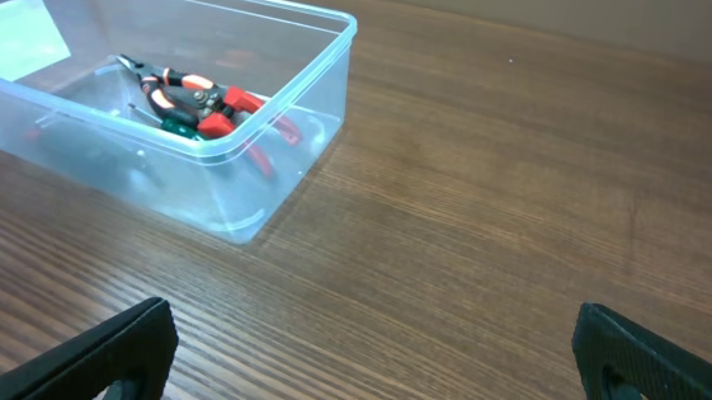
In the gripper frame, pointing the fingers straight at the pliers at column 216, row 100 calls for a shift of 5.7 in left and 1.0 in down.
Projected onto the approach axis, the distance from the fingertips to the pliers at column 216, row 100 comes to 11.5 in.
